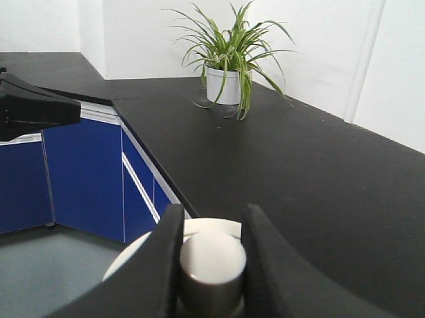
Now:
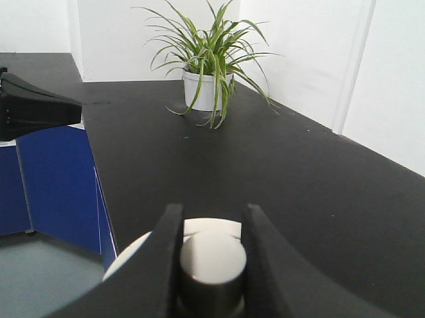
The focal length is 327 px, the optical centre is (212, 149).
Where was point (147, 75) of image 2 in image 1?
[164, 72]
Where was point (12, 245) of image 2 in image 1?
[32, 239]
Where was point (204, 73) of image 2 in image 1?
[228, 69]
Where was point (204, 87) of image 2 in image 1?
[228, 82]
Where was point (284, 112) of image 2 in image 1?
[297, 105]
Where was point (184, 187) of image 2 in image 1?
[233, 167]
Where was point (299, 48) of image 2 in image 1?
[310, 46]
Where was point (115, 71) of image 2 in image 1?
[135, 69]
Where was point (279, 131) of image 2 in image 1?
[298, 121]
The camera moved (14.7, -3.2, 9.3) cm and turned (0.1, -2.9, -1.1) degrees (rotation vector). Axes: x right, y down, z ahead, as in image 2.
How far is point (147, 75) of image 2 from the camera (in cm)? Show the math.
Same point in image 1: (164, 72)
Lens distortion: small
Corrected for the turn = (164, 72) rotated by (-0.1, 2.9, 1.1) degrees = (182, 72)
Shift in x = 182 - 147 = 35 px
Pixels from centre = 182 - 212 = -30 px
Depth = (focal length * move right - pixels from centre * move ahead) / shift = (327 * 14.7 - (-30) * 9.3) / 35 = (4806.9 - (-279)) / 35 = 5085.9 / 35 = 145.3 cm
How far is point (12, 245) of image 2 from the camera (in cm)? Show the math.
Same point in image 1: (32, 239)
Lens distortion: small
Corrected for the turn = (32, 239) rotated by (-0.1, 2.9, 1.1) degrees = (51, 234)
Shift in x = 51 - 12 = 39 px
Pixels from centre = 51 - 212 = -161 px
Depth = (focal length * move right - pixels from centre * move ahead) / shift = (327 * 14.7 - (-161) * 9.3) / 39 = (4806.9 - (-1497.3)) / 39 = 6304.2 / 39 = 161.6 cm
